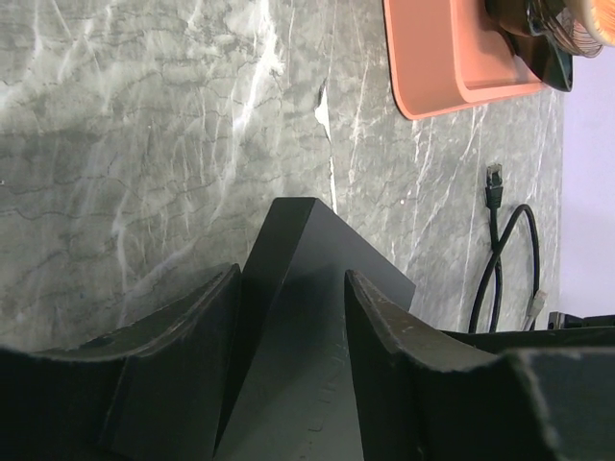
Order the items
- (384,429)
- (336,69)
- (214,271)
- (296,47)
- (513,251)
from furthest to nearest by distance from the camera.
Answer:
(513,251) > (336,69) > (296,47) > (214,271) > (384,429)

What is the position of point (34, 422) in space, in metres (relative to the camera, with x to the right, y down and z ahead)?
(-0.032, 0.022, 0.043)

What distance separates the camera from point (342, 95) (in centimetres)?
19.7

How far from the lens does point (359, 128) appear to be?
209 mm

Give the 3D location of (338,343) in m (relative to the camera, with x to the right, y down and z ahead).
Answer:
(0.015, 0.051, 0.173)

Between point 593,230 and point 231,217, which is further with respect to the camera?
point 593,230

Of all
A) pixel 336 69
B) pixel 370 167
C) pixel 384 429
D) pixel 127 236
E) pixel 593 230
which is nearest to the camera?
pixel 384 429

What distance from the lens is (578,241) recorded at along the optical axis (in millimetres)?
663

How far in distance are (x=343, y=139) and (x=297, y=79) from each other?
4.2 cm

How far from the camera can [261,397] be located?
0.140 m

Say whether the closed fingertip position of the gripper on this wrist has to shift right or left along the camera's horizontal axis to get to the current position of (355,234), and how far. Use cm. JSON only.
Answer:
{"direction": "right", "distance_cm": 2.9}

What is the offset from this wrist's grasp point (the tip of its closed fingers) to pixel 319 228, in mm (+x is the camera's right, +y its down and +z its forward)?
(11, -20, 8)

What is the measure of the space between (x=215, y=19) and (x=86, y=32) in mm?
48

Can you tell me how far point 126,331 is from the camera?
0.084m

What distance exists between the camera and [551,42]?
29.3cm

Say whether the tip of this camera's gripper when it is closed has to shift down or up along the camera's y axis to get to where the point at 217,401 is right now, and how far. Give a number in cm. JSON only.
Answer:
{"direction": "down", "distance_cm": 3.5}

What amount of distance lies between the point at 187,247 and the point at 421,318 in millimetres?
198

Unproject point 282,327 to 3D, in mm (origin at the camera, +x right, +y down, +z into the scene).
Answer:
(-9, 36, 145)

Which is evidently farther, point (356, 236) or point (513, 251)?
point (513, 251)

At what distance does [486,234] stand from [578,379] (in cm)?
36.9

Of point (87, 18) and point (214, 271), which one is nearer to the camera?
point (87, 18)

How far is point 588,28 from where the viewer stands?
24.7cm

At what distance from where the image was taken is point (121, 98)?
11.8 cm

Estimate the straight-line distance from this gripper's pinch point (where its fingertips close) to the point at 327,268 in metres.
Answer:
0.020

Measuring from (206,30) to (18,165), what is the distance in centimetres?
7.9

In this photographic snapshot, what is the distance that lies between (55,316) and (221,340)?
0.049 m

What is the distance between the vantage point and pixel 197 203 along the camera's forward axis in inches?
5.52
